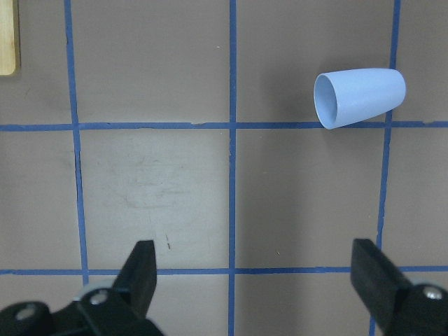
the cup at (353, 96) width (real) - 2.7 inches.
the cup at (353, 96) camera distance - 16.8 inches.
